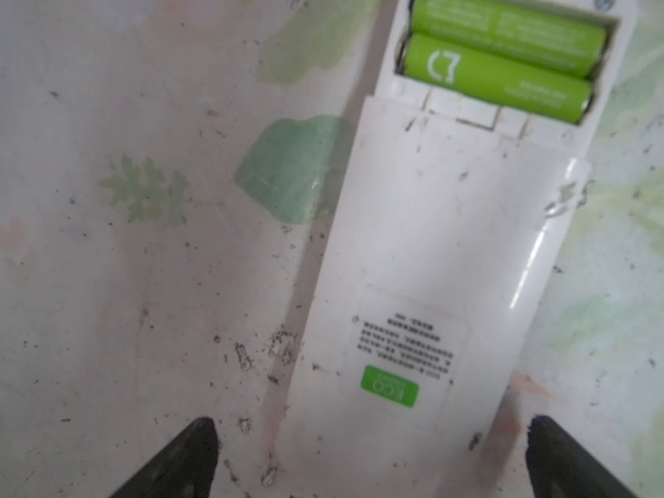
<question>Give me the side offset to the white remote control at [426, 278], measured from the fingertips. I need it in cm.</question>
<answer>1.4 centimeters right.</answer>
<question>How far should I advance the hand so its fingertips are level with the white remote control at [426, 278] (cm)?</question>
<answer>1.2 centimeters.</answer>
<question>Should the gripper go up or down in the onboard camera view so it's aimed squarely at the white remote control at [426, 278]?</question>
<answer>Up.</answer>
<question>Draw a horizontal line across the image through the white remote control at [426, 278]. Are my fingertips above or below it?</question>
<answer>Below.</answer>
